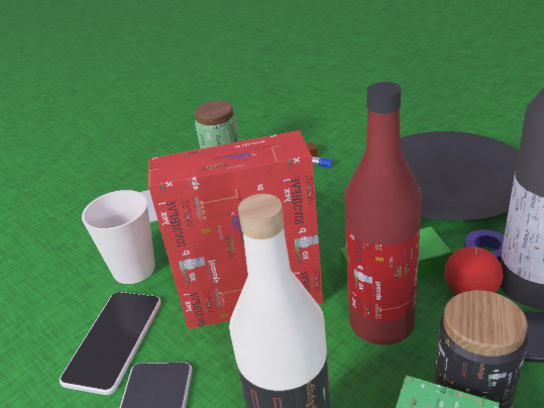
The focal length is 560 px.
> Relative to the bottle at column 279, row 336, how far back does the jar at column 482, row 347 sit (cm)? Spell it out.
Eight centimetres
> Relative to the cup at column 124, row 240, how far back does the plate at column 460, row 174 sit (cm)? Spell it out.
Eighteen centimetres
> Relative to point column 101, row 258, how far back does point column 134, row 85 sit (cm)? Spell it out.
Fifty-three centimetres
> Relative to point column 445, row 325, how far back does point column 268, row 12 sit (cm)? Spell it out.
One hundred eighteen centimetres
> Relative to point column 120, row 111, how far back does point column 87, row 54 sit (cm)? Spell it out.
Thirty-five centimetres
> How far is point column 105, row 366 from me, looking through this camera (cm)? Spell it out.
Sixty-six centimetres
